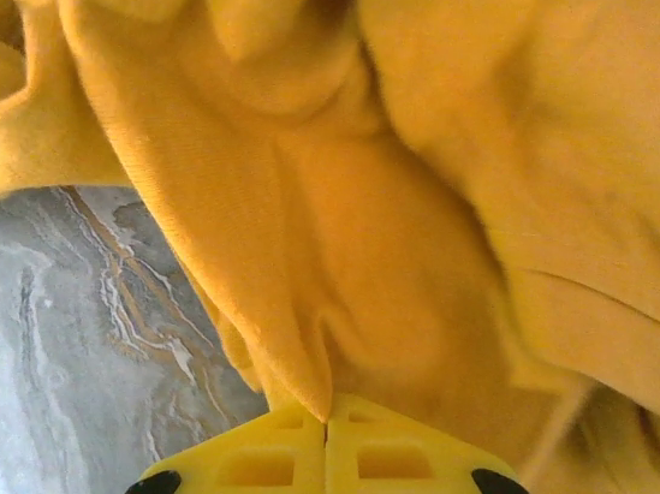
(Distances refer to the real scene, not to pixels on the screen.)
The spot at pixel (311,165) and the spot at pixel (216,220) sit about 2.6 centimetres from each other.
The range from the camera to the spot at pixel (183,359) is 10.6 centimetres.
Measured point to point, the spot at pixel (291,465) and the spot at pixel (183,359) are 4.6 centimetres apart.
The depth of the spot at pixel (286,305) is 8.4 centimetres.
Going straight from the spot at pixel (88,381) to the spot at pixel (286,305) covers 5.4 centimetres.
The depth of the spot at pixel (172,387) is 10.6 centimetres.
